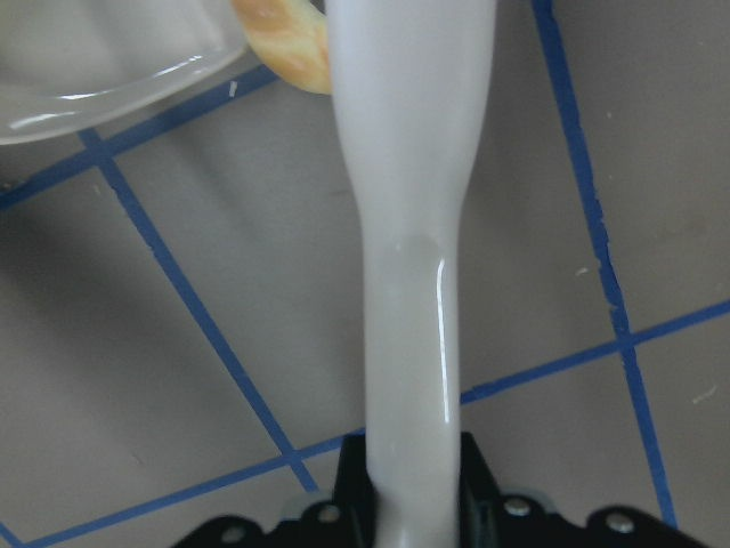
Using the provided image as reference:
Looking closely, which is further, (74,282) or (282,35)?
(74,282)

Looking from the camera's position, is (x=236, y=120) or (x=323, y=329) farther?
(x=323, y=329)

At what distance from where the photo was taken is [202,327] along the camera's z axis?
330 mm

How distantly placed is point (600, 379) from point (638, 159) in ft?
0.482

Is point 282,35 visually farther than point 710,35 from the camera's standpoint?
No

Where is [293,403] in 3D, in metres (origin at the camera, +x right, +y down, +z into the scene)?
(-0.049, 0.086, 0.357)

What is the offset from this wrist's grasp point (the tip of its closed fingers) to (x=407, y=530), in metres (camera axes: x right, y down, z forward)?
(-0.002, 0.004, -0.032)

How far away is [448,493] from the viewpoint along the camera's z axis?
0.131 m

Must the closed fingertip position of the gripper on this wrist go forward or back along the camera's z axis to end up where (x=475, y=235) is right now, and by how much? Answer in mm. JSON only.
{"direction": "forward", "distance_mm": 146}

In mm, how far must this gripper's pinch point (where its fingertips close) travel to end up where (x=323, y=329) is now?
178

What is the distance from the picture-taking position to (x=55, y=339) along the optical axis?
333 mm

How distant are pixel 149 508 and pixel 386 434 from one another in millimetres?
344

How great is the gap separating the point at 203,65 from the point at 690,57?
246 mm

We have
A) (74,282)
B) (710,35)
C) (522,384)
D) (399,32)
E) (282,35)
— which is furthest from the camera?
(522,384)

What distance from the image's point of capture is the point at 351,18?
0.403 ft

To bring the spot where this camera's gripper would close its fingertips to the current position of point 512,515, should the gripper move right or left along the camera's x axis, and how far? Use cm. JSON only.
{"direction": "right", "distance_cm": 1.8}

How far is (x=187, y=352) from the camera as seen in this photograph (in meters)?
0.338

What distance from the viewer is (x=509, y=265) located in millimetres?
315

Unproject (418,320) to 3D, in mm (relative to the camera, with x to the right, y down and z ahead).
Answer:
(13, 11, 128)

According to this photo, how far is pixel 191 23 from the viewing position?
10.01 inches

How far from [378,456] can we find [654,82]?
0.249m

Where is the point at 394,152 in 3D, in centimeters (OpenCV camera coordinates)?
(0.7, -2.9, 12.6)

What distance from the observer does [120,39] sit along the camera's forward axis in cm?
25.7

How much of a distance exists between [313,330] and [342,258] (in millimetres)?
53

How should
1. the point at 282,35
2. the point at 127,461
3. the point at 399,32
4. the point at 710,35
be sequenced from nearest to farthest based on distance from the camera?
the point at 399,32 < the point at 282,35 < the point at 710,35 < the point at 127,461

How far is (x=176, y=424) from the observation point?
363mm

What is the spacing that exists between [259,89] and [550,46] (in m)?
0.148
